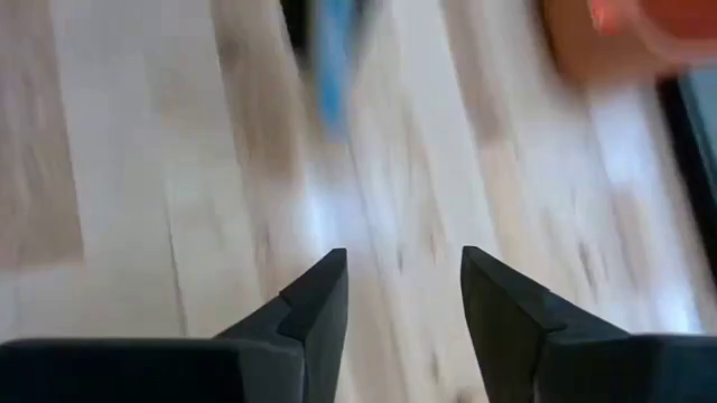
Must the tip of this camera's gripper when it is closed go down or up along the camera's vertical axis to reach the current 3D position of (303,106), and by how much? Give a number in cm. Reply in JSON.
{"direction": "up", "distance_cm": 8.4}

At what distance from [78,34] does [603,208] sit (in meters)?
0.40

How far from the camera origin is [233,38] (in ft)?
0.80

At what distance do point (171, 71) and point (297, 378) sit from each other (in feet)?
0.75

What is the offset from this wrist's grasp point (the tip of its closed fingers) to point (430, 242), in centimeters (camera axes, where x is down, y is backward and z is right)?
(1.0, -14.9, 3.6)

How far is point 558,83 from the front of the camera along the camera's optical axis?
319mm

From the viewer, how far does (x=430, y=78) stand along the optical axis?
0.924ft

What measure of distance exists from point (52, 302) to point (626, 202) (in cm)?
42.2

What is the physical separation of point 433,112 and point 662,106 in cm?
25.4

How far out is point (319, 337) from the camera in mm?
75

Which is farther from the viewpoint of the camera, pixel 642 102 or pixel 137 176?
pixel 642 102

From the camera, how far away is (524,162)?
0.29m

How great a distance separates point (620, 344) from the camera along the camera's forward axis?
44 mm

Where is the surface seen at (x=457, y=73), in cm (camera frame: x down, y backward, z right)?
(-10.4, -29.0, 7.4)

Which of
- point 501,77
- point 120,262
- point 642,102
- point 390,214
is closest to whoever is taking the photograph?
point 120,262

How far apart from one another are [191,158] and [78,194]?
62 mm

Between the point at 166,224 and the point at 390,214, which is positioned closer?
the point at 166,224

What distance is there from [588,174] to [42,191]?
15.32 inches

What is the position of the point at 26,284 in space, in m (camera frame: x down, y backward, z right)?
(0.043, -0.188, -0.178)

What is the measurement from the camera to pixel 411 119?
0.888ft

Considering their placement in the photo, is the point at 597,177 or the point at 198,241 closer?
the point at 198,241

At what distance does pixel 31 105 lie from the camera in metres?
0.20

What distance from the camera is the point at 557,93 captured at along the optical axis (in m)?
0.32

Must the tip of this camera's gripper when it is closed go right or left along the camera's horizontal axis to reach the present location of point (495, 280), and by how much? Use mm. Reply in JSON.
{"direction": "right", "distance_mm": 19}

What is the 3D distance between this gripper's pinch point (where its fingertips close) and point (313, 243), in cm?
13.3

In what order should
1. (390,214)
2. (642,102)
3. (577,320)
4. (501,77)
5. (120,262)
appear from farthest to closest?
(642,102)
(501,77)
(390,214)
(120,262)
(577,320)

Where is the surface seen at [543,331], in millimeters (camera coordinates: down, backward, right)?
(22, -61, 30)
